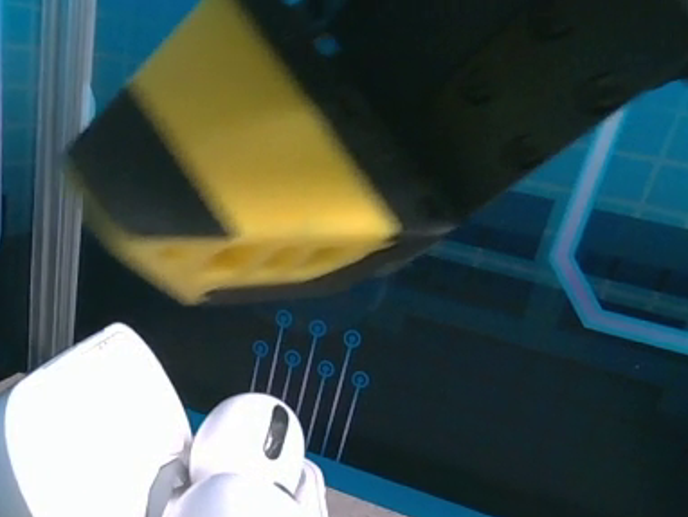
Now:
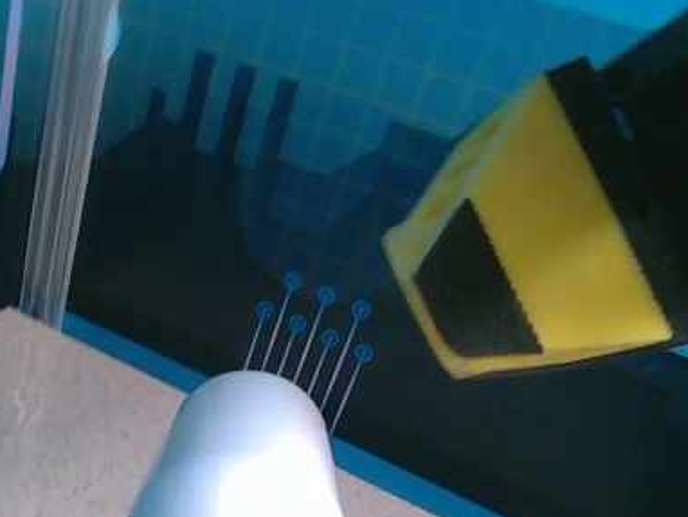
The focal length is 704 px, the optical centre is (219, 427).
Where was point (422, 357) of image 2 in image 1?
[416, 378]
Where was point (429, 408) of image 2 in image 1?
[430, 425]
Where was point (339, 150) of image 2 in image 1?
hidden
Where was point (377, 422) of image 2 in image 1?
[381, 445]
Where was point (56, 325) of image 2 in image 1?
hidden
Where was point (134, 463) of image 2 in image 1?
hidden
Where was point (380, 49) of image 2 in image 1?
hidden
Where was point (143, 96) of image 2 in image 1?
hidden
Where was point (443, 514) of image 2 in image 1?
out of view
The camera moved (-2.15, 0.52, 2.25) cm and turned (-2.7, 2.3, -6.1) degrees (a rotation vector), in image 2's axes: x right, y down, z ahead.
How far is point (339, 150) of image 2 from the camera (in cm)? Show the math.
In image 1: hidden, so can't triangulate
Depth by eye ≈ 62.9 cm
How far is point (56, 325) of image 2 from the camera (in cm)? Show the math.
In image 1: hidden, so can't triangulate
Depth by eye ≈ 80.9 cm
